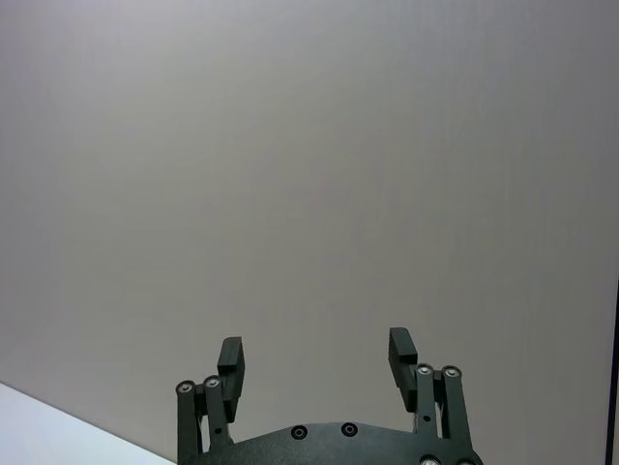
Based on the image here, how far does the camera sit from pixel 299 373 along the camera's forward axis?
390 mm

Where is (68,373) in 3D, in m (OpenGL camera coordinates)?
(-0.356, -0.209, -0.560)

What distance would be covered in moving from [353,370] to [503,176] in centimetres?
21.8

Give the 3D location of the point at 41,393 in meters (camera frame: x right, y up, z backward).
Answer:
(-0.420, -0.253, -0.593)

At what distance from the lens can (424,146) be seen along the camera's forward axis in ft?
1.085

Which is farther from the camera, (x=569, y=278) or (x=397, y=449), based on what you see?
(x=569, y=278)

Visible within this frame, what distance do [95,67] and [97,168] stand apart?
0.446 feet

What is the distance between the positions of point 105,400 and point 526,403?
515 millimetres

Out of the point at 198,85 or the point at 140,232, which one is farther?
the point at 140,232

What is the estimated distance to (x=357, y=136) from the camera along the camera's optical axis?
35.8 centimetres

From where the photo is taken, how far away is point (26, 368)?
0.613 meters

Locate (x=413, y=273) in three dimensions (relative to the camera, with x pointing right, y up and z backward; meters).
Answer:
(0.093, -0.036, -0.337)

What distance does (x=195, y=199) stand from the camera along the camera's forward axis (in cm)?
44.7

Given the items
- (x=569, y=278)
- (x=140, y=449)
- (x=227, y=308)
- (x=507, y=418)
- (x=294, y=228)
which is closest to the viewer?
(x=569, y=278)

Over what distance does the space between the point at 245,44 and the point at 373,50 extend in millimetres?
147

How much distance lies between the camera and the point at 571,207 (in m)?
0.282

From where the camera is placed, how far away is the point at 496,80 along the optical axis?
304 mm

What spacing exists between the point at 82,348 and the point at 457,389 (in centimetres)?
57.0

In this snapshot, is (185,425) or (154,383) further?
(154,383)

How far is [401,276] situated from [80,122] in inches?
19.10

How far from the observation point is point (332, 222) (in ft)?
1.218

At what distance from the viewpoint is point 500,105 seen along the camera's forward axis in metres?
0.303

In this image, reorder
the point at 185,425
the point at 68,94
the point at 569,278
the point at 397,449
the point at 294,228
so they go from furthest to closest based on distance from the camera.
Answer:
1. the point at 68,94
2. the point at 294,228
3. the point at 569,278
4. the point at 185,425
5. the point at 397,449
